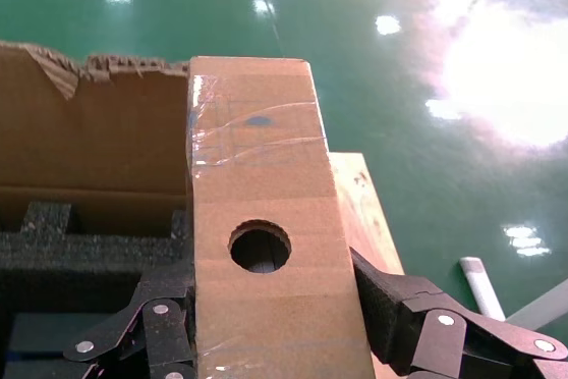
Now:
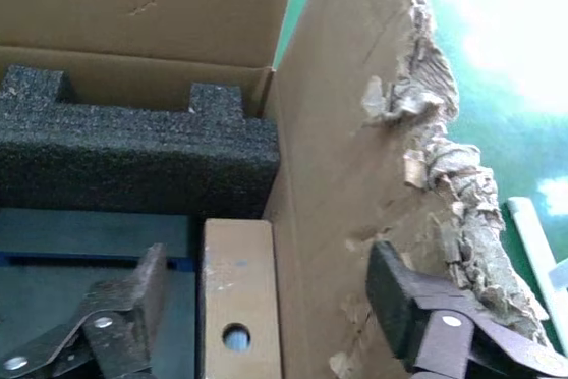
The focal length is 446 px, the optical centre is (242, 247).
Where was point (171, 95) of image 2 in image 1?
[156, 216]
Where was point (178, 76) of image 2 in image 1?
[162, 204]
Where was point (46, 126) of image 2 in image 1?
[60, 255]
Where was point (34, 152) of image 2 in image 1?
[49, 275]
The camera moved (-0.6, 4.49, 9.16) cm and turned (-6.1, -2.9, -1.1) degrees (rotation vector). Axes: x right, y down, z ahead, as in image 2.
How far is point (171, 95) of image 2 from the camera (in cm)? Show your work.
Same point in image 1: (156, 216)
Lens distortion: small
With the camera's turn undone = (156, 216) rotated by (6.1, 2.9, 1.1) degrees = (179, 167)
Shift in y = 167 - 95 = 72 px
Pixels from centre = 167 - 247 = -80 px
Depth = (focal length × move down - pixels from centre × move ahead) / shift = (446 × 4.49 - (-80) × 9.16) / 72 = (2002.54 - (-732.8)) / 72 = 2735.34 / 72 = 38.0 cm
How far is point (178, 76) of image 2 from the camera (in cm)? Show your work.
Same point in image 1: (162, 204)
Lens distortion: small
With the camera's turn undone = (162, 204) rotated by (6.1, 2.9, 1.1) degrees = (185, 155)
Shift in y = 155 - 76 = 79 px
Pixels from centre = 155 - 247 = -92 px
Depth = (focal length × move down - pixels from centre × move ahead) / shift = (446 × 4.49 - (-92) × 9.16) / 79 = (2002.54 - (-842.72)) / 79 = 2845.26 / 79 = 36.0 cm
